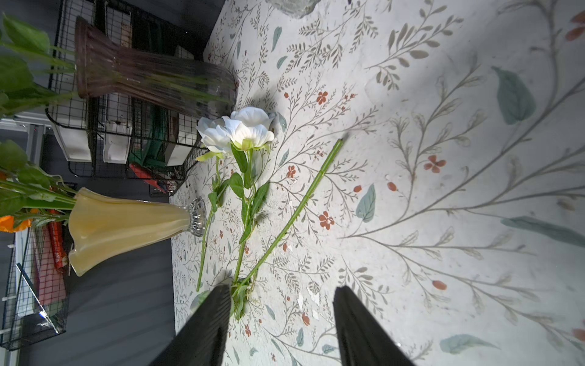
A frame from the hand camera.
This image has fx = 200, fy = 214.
tool tip to the large bluish-white rose located at (x=248, y=122): 0.215 m
left-right and up-down from the gripper's centerline to the green flower stem located at (x=340, y=141): 0.055 m right and 0.028 m up
the green flower stem located at (x=340, y=141) depth along approach from the fingertips: 0.136 m
